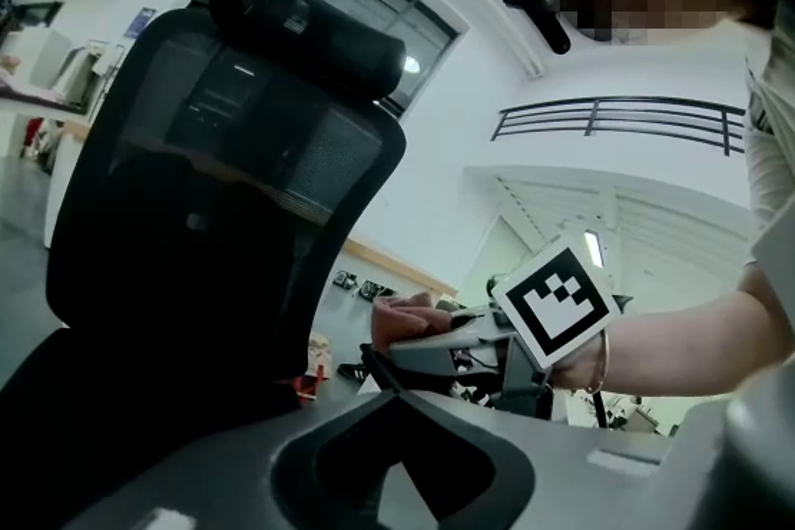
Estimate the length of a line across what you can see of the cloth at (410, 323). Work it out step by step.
Physical span ≈ 7.8 cm
Edge pixels: (372, 327), (450, 319)
Apparent span = √((450 − 372)² + (327 − 319)²) = 78 px
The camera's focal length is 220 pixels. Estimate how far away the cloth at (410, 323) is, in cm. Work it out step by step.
Distance from the camera = focal length × physical span ÷ apparent span = 220 × 7.8 ÷ 78 = 22.0 cm
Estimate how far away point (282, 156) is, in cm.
26.9
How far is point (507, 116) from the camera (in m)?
2.709
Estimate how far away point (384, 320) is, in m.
0.211
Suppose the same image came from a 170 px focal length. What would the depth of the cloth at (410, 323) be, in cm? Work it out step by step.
Distance from the camera = focal length × physical span ÷ apparent span = 170 × 7.8 ÷ 78 = 17.0 cm
